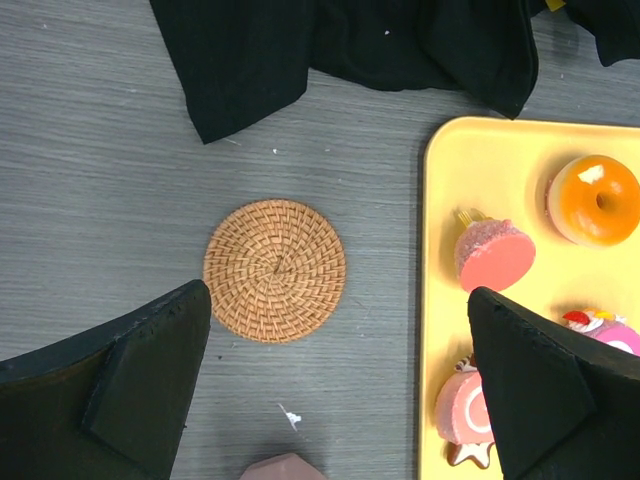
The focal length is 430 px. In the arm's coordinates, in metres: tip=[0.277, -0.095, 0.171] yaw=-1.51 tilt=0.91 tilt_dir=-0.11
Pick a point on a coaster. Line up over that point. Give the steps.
Coaster: at (274, 265)
Spot straight below the gripper: (292, 273)
Offset right in the image ≈ -0.012 m
Offset up in the image ≈ 0.006 m
Image right, in the arm's axes = (cos(yaw), sin(yaw)) = (cos(-1.51), sin(-1.51)) = (0.061, -0.998)
Image up, in the arm's axes = (-sin(yaw), cos(yaw)) = (0.998, 0.061)
Move = offset right * image right + offset up * image up = -0.012 * (0.061, -0.998) + 0.006 * (0.998, 0.061) = (0.005, 0.012) m
New position = tip + move = (0.277, -0.095) + (0.005, 0.012) = (0.282, -0.083) m
Length of the move = sqrt(0.005^2 + 0.012^2) = 0.013 m
Already lined up (within 0.02 m)? 0.013 < 0.02, so yes
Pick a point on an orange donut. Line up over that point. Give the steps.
Orange donut: at (595, 200)
Spot straight below the gripper: (292, 273)
Offset right in the image ≈ 0.214 m
Offset up in the image ≈ 0.051 m
Image right, in the arm's axes = (cos(yaw), sin(yaw)) = (cos(-1.51), sin(-1.51)) = (0.061, -0.998)
Image up, in the arm's axes = (-sin(yaw), cos(yaw)) = (0.998, 0.061)
Move = offset right * image right + offset up * image up = 0.214 * (0.061, -0.998) + 0.051 * (0.998, 0.061) = (0.064, -0.210) m
New position = tip + move = (0.277, -0.095) + (0.064, -0.210) = (0.341, -0.305) m
Length of the move = sqrt(0.064^2 + (-0.210)^2) = 0.220 m
Already lined up (within 0.02 m)? 0.220 >= 0.02, so no
